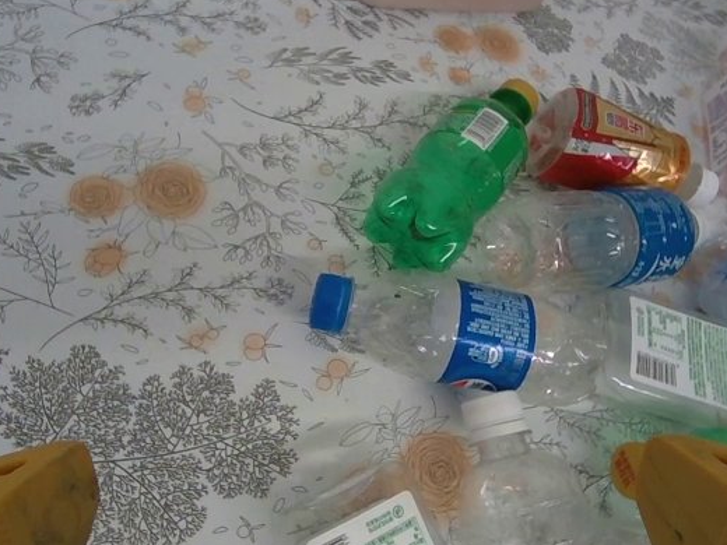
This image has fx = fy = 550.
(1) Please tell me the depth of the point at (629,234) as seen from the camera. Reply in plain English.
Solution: Looks like 0.325 meters.
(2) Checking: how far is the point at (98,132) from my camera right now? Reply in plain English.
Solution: About 0.324 meters from the camera.
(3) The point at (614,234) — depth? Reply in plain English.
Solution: About 0.323 meters from the camera.
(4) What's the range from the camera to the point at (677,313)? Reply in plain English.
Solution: It's 0.336 meters away.
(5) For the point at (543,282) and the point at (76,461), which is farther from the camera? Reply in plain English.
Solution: The point at (543,282) is further away.
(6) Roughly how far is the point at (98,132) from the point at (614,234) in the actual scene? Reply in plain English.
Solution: They're about 0.312 meters apart.
